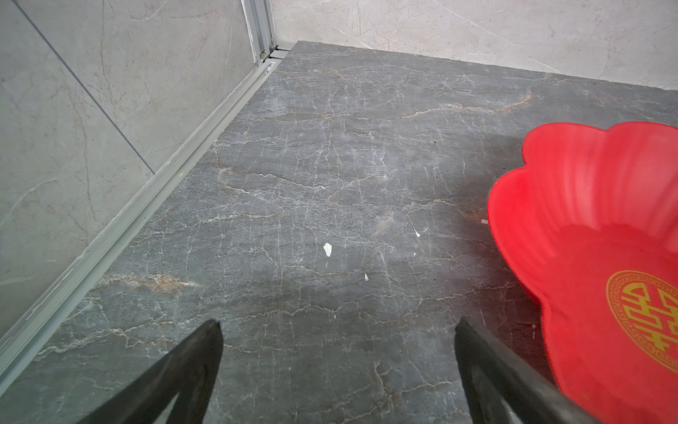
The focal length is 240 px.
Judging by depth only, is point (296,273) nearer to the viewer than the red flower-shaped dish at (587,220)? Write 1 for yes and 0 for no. 1
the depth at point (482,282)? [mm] 167 mm
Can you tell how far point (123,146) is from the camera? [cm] 24.7 cm
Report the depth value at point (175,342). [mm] 145 mm
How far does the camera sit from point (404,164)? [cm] 23.2 cm
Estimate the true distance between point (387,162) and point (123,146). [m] 0.275 m
